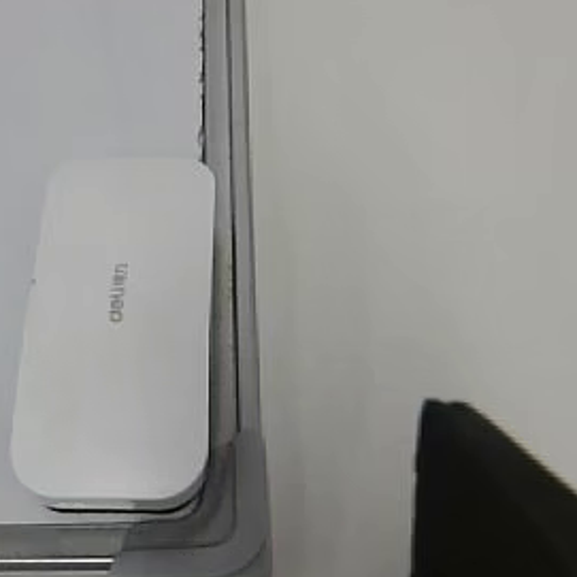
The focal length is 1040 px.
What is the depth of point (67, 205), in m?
0.386
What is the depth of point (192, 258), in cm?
36.2
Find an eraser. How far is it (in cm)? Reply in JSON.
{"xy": [116, 328], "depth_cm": 34.9}
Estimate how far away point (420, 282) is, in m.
0.384
